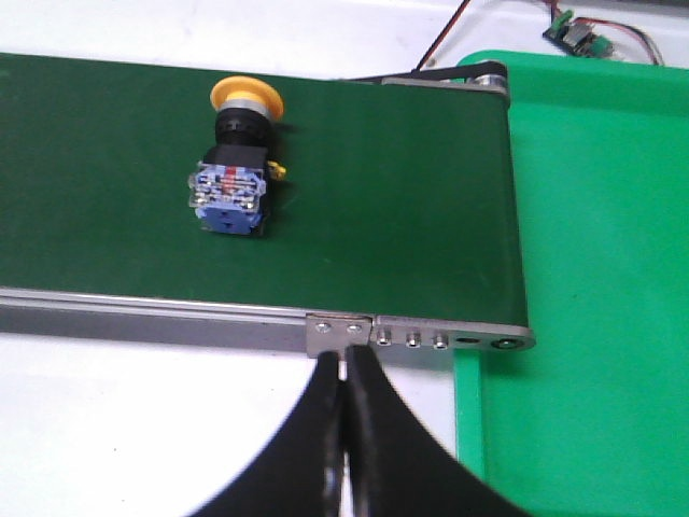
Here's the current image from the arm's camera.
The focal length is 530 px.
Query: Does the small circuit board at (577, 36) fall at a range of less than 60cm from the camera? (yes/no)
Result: Yes
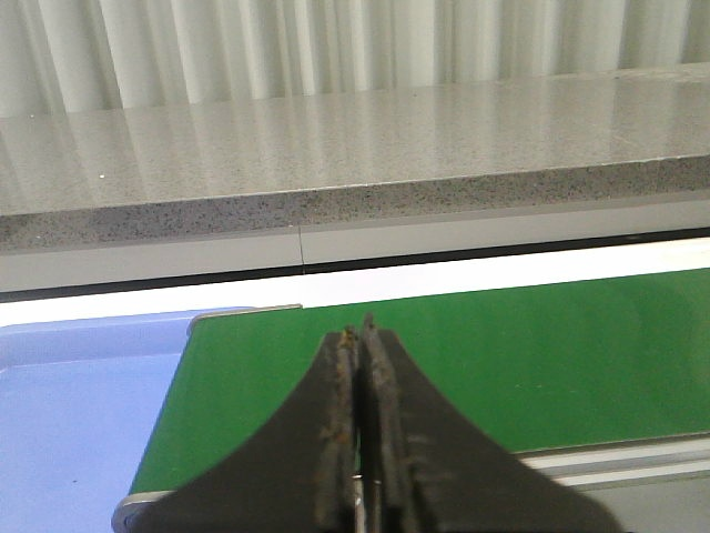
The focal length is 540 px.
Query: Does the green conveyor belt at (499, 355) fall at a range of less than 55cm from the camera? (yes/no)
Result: Yes
